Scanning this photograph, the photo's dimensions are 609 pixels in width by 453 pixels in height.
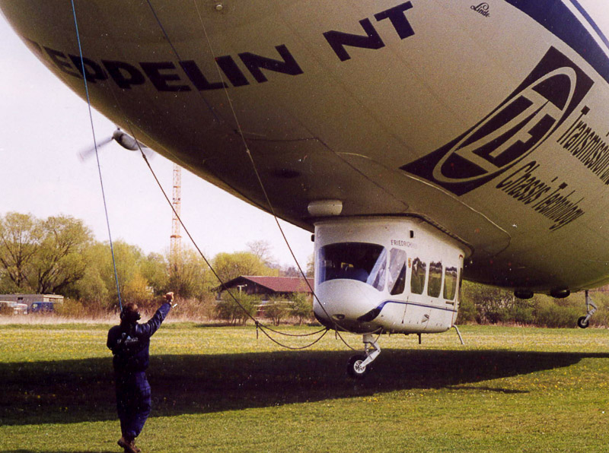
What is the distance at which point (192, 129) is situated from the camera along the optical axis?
356 inches

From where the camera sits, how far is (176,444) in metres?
7.35

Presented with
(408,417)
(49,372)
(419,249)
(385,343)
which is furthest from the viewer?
(385,343)

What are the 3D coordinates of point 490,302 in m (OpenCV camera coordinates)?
(17.12, 7.04, 57.41)

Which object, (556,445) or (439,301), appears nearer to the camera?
(556,445)

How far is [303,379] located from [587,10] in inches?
364

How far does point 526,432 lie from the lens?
27.1 feet

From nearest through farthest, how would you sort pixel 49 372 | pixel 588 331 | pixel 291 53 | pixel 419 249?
pixel 291 53
pixel 419 249
pixel 49 372
pixel 588 331

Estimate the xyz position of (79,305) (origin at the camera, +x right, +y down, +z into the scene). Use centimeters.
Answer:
(-2005, 702, 5566)

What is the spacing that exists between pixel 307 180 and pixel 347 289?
1877 mm

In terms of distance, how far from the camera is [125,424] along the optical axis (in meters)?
6.77

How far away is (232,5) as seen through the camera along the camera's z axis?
22.7 feet

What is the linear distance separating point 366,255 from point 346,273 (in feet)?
1.56

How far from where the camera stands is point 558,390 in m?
12.9

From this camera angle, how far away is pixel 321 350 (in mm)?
25609

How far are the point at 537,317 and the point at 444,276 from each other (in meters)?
48.5

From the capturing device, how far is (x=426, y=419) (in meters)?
9.11

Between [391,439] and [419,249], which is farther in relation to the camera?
[419,249]

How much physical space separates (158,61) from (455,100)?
3.83 meters

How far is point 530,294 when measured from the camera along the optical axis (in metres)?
19.0

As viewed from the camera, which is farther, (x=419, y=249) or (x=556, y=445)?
(x=419, y=249)

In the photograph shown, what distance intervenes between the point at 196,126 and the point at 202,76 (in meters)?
1.24

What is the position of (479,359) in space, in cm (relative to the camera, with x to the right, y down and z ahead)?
(583, 444, 2075)
